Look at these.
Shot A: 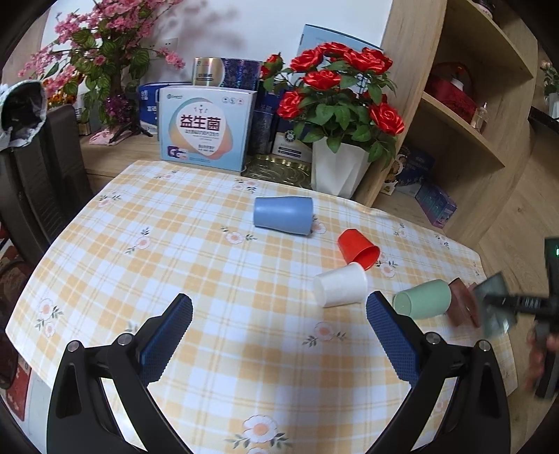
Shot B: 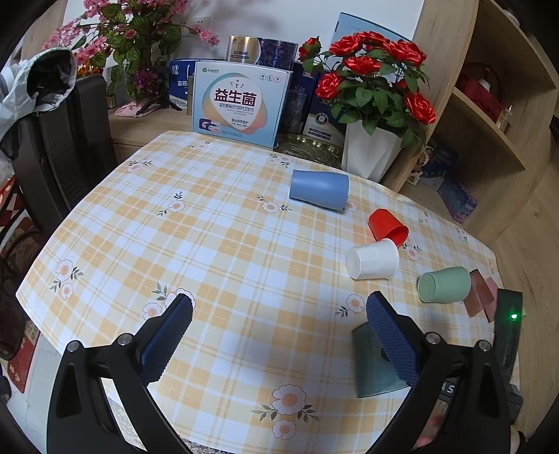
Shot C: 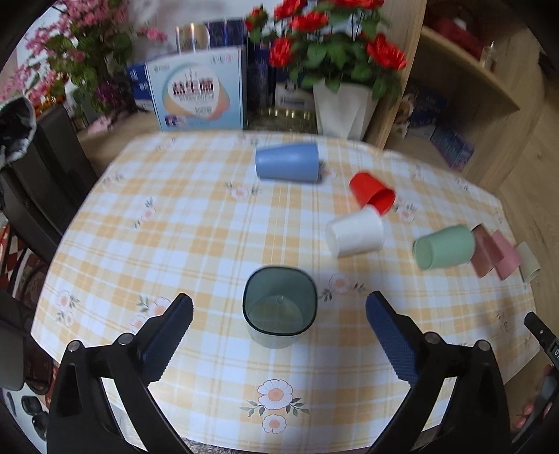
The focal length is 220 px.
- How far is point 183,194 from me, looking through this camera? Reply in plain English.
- Looks like 35.5 centimeters.
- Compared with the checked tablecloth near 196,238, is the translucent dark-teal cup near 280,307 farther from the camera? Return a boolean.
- false
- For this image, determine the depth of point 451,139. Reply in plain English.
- The depth is 52.6 centimeters.
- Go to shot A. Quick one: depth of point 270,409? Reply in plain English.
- 19.0 centimeters, roughly.
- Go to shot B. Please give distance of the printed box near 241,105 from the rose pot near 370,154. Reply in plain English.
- Approximately 37.0 centimeters.
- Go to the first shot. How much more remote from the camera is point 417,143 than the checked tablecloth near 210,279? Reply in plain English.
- It's 38.8 centimeters farther away.
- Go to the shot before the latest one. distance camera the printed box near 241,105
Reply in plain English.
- Somewhere near 51.9 centimeters.
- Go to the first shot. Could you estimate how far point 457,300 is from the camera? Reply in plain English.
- Looks like 31.3 centimeters.
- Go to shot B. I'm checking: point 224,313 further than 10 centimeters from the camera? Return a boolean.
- true
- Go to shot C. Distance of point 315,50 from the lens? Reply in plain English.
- Roughly 25.7 centimeters.
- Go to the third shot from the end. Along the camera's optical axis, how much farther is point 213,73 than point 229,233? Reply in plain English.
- 11.5 centimeters behind.
